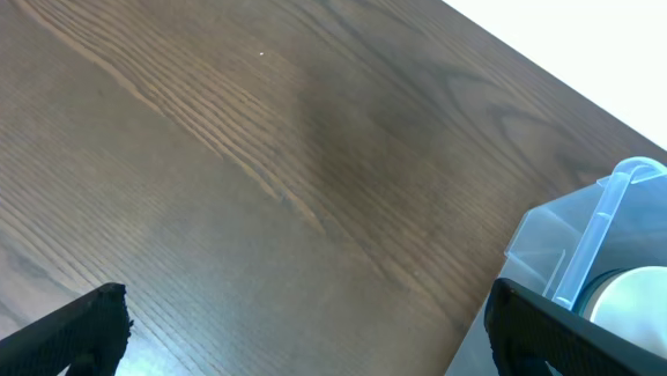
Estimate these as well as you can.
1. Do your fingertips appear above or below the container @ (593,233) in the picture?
below
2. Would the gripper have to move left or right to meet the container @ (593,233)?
right
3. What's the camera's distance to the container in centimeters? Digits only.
28.9
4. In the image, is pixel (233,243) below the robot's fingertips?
no
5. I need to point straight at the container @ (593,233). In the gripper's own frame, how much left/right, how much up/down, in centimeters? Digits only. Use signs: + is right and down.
(22.9, 10.0)
